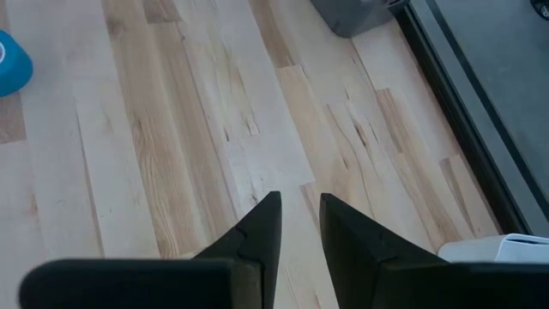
Operator: In the camera image, which side of the roll at (15, 63) is the gripper on: left or right?
Robot: Right
Operator: which way sideways does the grey bin at (352, 16) need to go in the picture to line up with the gripper?
Robot: Left
Operator: Consider the white bin at (513, 248). Is the roll at (15, 63) to its right or its left in the image?
Robot: Left
Operator: In the image, going from the grey bin at (352, 16) to the roll at (15, 63), is the direction up or down?
Robot: Down
